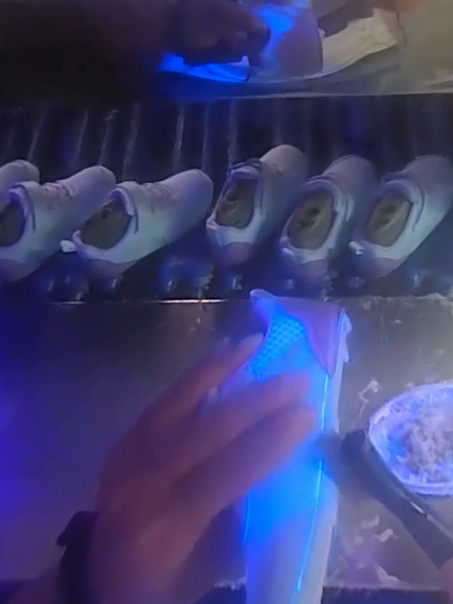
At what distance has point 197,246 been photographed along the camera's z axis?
63.9 centimetres

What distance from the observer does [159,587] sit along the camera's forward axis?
0.907ft

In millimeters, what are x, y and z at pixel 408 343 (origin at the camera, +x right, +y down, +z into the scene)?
(180, 36, 517)

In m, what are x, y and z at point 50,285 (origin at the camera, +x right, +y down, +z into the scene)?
(-0.206, -0.026, 0.639)

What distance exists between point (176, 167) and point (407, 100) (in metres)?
0.328

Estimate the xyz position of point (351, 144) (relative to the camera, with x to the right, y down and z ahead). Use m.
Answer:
(0.177, -0.225, 0.697)

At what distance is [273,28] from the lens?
42.0cm

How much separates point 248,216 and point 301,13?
0.222 m

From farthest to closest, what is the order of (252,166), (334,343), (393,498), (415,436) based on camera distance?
1. (252,166)
2. (415,436)
3. (334,343)
4. (393,498)

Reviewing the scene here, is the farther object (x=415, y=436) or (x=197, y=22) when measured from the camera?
(x=197, y=22)

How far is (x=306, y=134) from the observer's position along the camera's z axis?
698 mm

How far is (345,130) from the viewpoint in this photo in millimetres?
693

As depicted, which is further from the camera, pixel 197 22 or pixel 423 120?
pixel 423 120

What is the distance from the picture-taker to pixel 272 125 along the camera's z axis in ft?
2.315

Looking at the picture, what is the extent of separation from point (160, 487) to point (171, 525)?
1.7 cm

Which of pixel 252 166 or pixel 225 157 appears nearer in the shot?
pixel 252 166

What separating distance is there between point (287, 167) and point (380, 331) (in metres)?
0.227

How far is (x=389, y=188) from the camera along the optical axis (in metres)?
0.537

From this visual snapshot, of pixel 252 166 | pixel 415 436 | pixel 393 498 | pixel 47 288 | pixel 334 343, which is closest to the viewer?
pixel 393 498

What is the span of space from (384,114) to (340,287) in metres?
0.270

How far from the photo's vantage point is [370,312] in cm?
52.9

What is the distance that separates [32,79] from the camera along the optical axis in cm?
78.9

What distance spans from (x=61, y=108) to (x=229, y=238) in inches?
15.45
